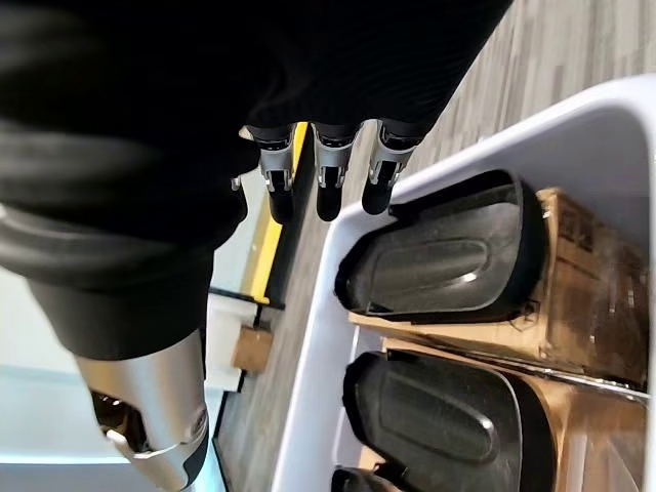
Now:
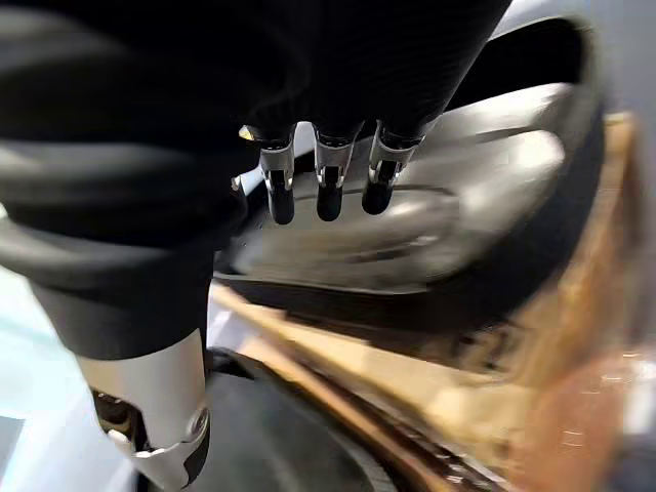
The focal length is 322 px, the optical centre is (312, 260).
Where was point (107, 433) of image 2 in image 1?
on the gripper
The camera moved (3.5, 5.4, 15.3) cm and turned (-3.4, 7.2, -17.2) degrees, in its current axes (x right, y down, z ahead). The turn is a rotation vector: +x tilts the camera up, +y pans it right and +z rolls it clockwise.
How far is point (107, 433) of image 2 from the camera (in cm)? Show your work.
Same point in image 1: it moves with the camera, so can't triangulate
Estimated depth ≈ 8.2 cm
